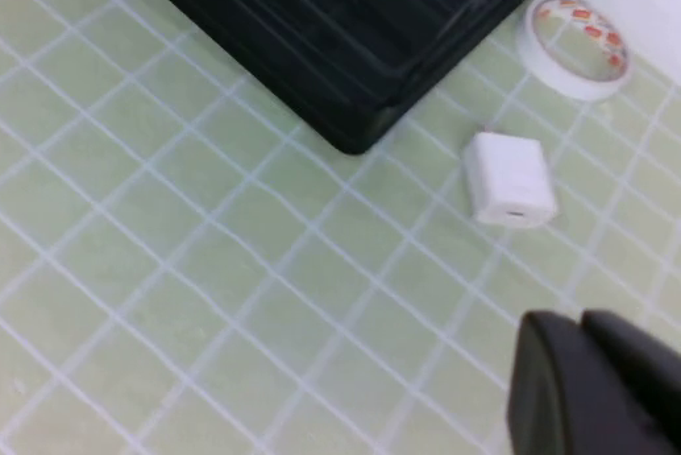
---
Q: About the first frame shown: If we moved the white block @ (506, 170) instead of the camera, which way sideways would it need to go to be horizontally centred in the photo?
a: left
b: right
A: a: left
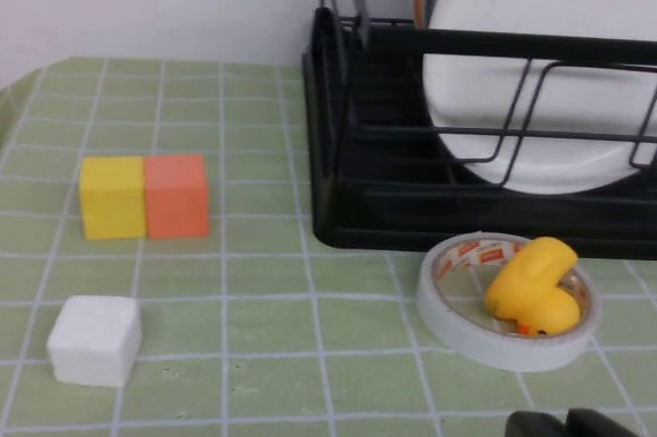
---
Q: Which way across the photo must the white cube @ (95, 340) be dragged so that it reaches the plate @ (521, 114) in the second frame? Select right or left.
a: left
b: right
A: b: right
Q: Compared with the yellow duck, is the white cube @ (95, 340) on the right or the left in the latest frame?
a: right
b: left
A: b: left
